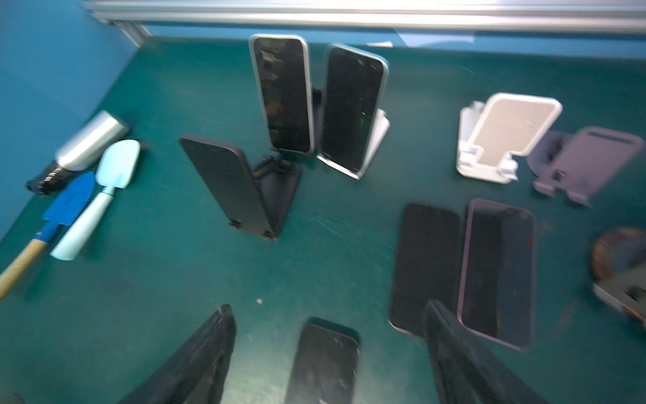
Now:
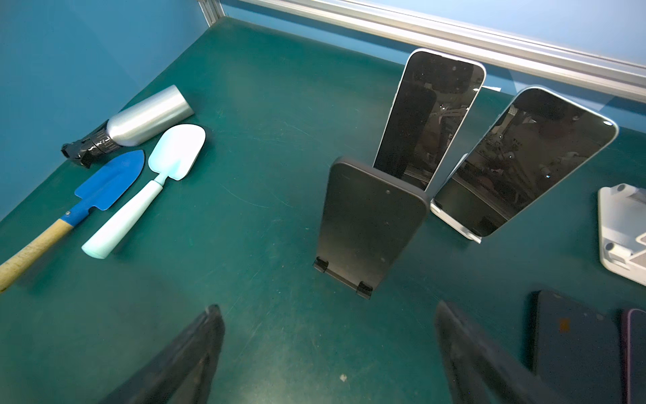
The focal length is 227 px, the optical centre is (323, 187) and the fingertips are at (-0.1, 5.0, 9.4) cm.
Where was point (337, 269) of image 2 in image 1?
[248, 225]
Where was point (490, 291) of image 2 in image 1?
[371, 213]
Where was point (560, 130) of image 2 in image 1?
[358, 75]
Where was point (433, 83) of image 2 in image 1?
[275, 58]
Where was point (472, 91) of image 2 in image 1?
[299, 57]
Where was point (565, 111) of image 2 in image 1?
[355, 59]
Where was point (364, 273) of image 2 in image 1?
[261, 222]
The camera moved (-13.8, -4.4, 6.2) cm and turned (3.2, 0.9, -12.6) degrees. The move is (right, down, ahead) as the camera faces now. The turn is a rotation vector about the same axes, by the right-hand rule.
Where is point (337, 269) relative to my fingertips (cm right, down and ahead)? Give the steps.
In image 1: (248, 225)
Lens distortion: small
With the camera's turn undone = (248, 225) rotated by (-3.2, -0.9, 12.6) degrees = (235, 220)
Parallax in x = 235 − 337 = -102 px
Pixels from centre = 235 − 323 = -88 px
Depth = (focal length × move right − pixels from centre × move ahead) ÷ parallax = (227 × (-13.8) − (-88) × 6.2) ÷ (-102) = (-3132.6 − (-545.6)) ÷ (-102) = -2587 ÷ (-102) = 25.4 cm
Right of the camera ≈ 1.6 cm
Down from the camera ≈ 8.6 cm
From the fingertips = (right, down, depth) − fingertips = (1.6, 8.6, 25.4) − (-0.1, 5.0, 9.4) = (1.7, 3.6, 16.0) cm
Would the fingertips close on that exact spot? no
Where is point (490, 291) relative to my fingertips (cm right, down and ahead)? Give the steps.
In image 1: (371, 213)
Lens distortion: small
With the camera's turn undone = (371, 213) rotated by (-3.2, -0.9, 12.6) degrees = (359, 235)
Parallax in x = 359 − 490 = -131 px
Pixels from centre = 359 − 323 = 36 px
Depth = (focal length × move right − pixels from centre × move ahead) ÷ parallax = (227 × (-13.8) − 36 × 6.2) ÷ (-131) = (-3132.6 − 223.2) ÷ (-131) = -3355.8 ÷ (-131) = 25.6 cm
Right of the camera ≈ 18.8 cm
Down from the camera ≈ 11.0 cm
From the fingertips = (right, down, depth) − fingertips = (18.8, 11.0, 25.6) − (-0.1, 5.0, 9.4) = (18.9, 6.0, 16.2) cm
Would the fingertips close on that exact spot? no
